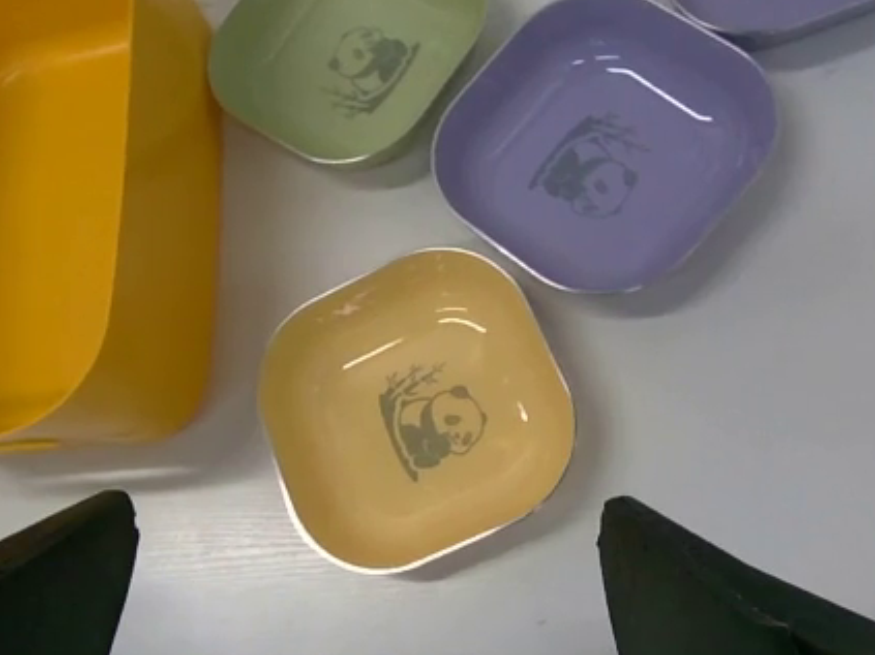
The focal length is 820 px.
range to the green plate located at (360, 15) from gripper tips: 42 cm
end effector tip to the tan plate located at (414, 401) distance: 27 cm
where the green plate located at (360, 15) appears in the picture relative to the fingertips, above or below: Above
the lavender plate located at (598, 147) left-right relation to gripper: Right
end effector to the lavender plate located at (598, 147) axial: 30 cm
